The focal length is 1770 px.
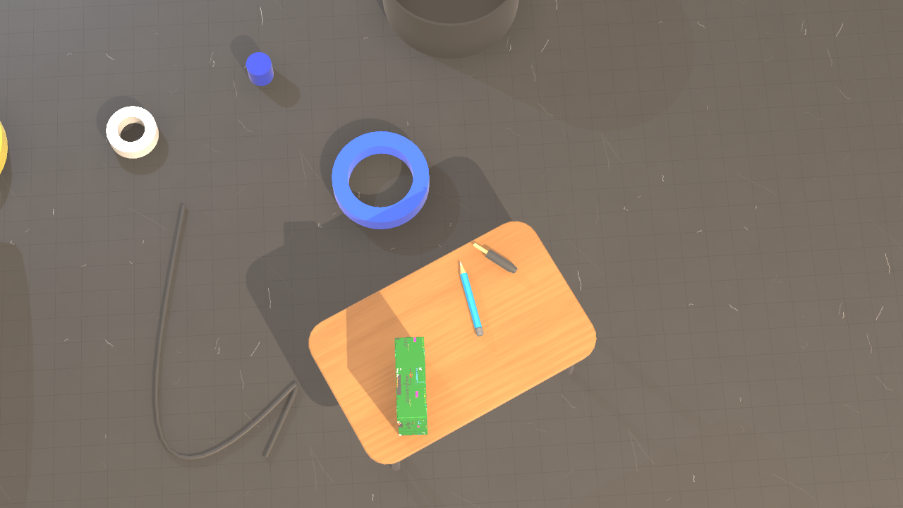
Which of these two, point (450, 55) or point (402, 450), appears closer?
point (402, 450)

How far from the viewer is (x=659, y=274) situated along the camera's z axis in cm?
203.9

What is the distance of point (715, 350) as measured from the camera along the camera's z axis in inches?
79.17

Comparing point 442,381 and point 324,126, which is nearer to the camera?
point 442,381

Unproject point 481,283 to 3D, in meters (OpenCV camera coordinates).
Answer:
(0.032, 0.032, 1.915)

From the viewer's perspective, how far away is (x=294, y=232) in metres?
2.055

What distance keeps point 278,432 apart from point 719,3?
2.432ft

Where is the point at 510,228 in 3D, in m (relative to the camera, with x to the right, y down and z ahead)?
(0.064, -0.028, 1.935)

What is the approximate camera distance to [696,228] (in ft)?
6.747

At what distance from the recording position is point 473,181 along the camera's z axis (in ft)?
6.808

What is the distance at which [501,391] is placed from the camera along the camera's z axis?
1877mm

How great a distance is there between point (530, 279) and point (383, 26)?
1.346 ft

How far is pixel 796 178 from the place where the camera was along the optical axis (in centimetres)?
207.6

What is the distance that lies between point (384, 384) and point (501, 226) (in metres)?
0.218

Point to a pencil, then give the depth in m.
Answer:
(470, 301), 1.901 m

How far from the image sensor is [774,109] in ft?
6.903

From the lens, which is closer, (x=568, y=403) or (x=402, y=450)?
(x=402, y=450)

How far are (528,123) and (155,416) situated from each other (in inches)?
21.76
